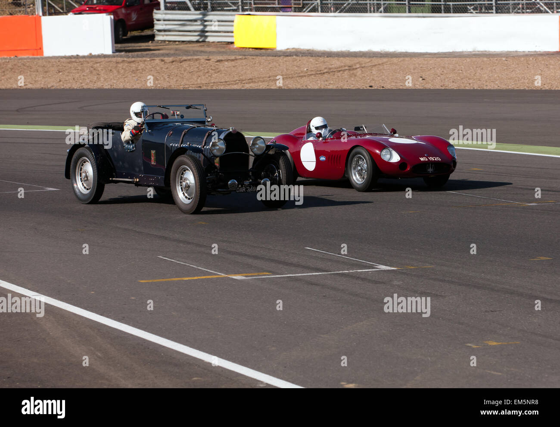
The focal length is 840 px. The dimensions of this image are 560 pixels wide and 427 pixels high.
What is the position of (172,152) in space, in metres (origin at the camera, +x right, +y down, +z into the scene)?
(-1.37, -0.79, 10.76)

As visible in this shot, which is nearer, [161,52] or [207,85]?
[207,85]

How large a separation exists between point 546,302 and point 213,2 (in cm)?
3474

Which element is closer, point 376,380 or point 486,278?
point 376,380

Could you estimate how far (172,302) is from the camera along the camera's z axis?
680cm

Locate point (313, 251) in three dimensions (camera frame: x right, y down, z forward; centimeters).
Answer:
(34, 38, 852)

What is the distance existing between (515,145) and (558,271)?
9847mm

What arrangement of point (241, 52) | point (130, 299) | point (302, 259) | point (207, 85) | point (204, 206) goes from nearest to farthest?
point (130, 299) → point (302, 259) → point (204, 206) → point (207, 85) → point (241, 52)

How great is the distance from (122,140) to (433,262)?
5.16m

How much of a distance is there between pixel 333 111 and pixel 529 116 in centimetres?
506

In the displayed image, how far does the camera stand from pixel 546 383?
16.1 ft

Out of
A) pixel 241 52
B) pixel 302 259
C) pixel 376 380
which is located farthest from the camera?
pixel 241 52

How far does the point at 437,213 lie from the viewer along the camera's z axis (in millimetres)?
10508

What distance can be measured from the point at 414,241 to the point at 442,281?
170cm

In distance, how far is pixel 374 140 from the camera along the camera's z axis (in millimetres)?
11930

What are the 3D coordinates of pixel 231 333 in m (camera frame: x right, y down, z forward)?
(-0.35, 0.85, 5.98)

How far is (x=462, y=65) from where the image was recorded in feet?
94.0

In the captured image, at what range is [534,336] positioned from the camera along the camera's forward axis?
19.0ft

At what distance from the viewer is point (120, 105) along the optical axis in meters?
24.6

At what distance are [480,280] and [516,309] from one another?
2.91 ft

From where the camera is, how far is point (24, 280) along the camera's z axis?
24.9 feet

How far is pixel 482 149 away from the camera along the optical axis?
1677 cm
